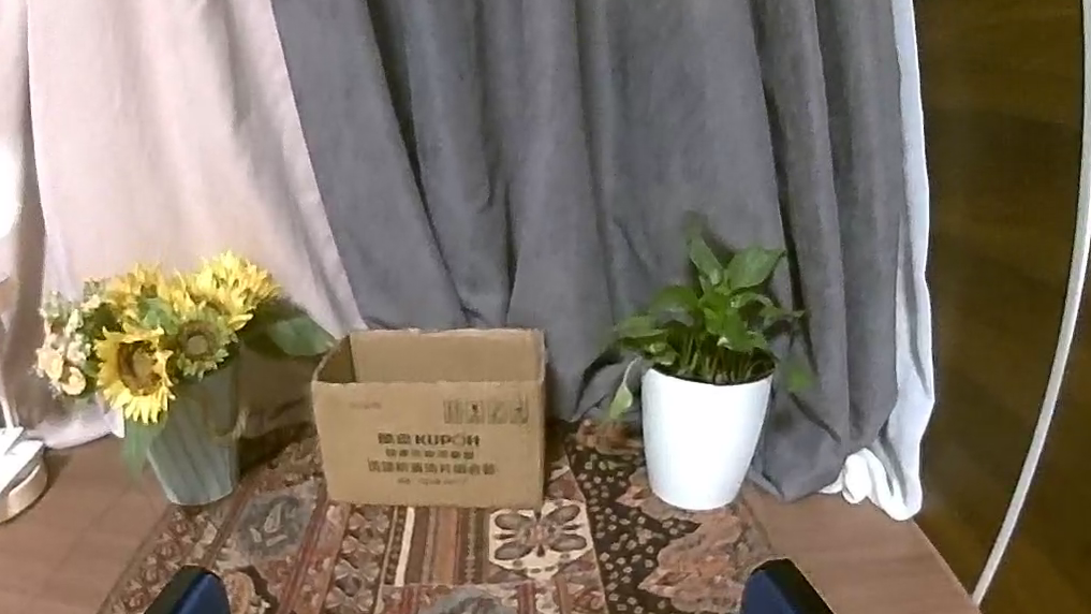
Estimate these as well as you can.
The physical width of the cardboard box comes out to 9.0 inches.
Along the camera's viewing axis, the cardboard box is 25.3 inches out.
